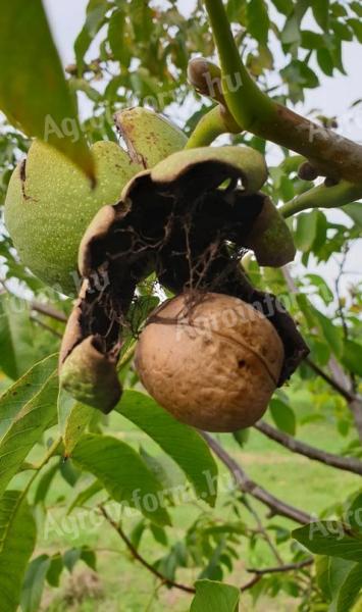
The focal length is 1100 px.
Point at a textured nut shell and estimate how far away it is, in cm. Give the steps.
Position in the image: (211, 362)
Edges: (140, 341), (275, 381)
Apparent size = √((275 − 140)² + (381 − 341)²) = 141 px
Physical size ≈ 3.3 cm
Distance from the camera = focal length × physical size / apparent size = 1100 × 3.3 / 141 = 25.7 cm
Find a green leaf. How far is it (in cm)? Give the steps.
Position in the image: (173, 442)
Edges: (125, 391), (216, 492)
Apparent size = √((216 − 125)² + (492 − 391)²) = 136 px
Physical size ≈ 4.8 cm
Distance from the camera = focal length × physical size / apparent size = 1100 × 4.8 / 136 = 38.8 cm
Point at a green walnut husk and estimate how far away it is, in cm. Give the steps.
Position in the image: (169, 251)
Edges: (59, 371), (263, 159)
Apparent size = √((263 − 59)² + (371 − 159)²) = 294 px
Physical size ≈ 7.1 cm
Distance from the camera = focal length × physical size / apparent size = 1100 × 7.1 / 294 = 26.6 cm
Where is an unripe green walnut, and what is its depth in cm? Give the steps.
Position in the image: (72, 198)
Edges: (17, 251), (158, 116)
Apparent size = √((158 − 17)² + (251 − 116)²) = 195 px
Physical size ≈ 5.3 cm
Distance from the camera = focal length × physical size / apparent size = 1100 × 5.3 / 195 = 29.9 cm
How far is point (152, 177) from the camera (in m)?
0.252
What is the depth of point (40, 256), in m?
0.304
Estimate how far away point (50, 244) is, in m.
0.299
